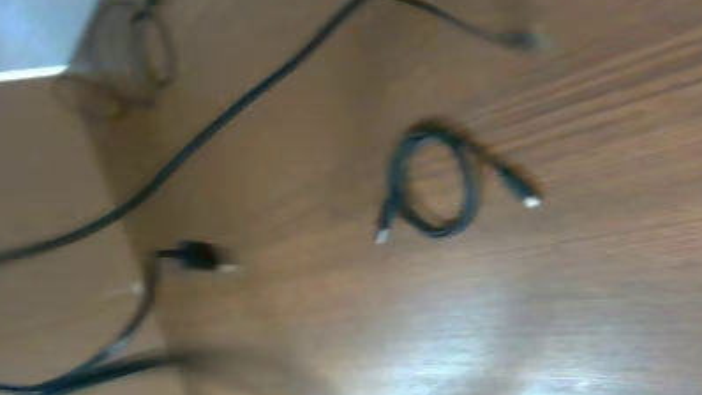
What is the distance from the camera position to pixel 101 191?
1073mm

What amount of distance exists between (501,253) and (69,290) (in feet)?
2.785

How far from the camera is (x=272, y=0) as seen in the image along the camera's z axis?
0.564 meters

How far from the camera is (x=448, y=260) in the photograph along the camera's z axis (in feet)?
1.549

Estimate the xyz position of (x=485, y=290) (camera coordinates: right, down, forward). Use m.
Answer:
(0.108, 0.074, 0.450)

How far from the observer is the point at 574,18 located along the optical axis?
1.128 feet

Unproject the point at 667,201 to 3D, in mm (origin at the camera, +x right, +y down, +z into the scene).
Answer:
(185, 3, 326)

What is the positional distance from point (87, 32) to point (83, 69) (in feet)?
0.281

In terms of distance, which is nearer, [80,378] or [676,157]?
[676,157]

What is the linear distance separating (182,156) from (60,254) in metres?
0.375

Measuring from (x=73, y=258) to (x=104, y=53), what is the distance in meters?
0.362

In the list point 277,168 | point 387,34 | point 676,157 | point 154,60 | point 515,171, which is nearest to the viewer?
point 676,157

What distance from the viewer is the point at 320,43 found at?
527 mm

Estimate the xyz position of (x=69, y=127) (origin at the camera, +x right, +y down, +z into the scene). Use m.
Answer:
(-0.508, -0.124, 1.066)

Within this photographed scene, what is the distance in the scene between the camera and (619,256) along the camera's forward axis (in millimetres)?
357

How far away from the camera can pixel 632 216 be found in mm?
344

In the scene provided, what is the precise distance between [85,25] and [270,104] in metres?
0.494

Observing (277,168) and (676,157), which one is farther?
(277,168)

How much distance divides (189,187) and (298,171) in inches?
11.01

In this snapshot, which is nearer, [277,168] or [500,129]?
[500,129]

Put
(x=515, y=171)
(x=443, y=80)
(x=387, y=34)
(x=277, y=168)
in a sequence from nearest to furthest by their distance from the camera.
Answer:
(x=515, y=171) < (x=443, y=80) < (x=387, y=34) < (x=277, y=168)

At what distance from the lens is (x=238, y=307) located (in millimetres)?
803

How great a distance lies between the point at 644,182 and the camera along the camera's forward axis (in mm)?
334
